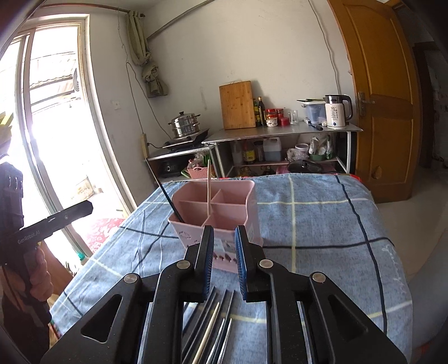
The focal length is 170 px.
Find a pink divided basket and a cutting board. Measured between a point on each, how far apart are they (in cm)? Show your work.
Pink divided basket: at (234, 198), depth ≈ 31.8 cm
Cutting board: at (237, 102), depth ≈ 142.0 cm
Offset in the image plane ≈ 79.6 cm
Depth offset = 142.0 - 31.8 = 110.2 cm
Total distance = √(offset in the image plane² + depth offset²) = √(79.6² + 110.2²) = 135.9 cm
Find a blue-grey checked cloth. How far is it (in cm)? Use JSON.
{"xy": [322, 223], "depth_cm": 33.1}
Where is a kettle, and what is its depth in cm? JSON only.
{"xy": [335, 110], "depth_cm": 86.9}
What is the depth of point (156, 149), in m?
1.641
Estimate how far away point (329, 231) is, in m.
0.303
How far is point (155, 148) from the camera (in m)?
1.619
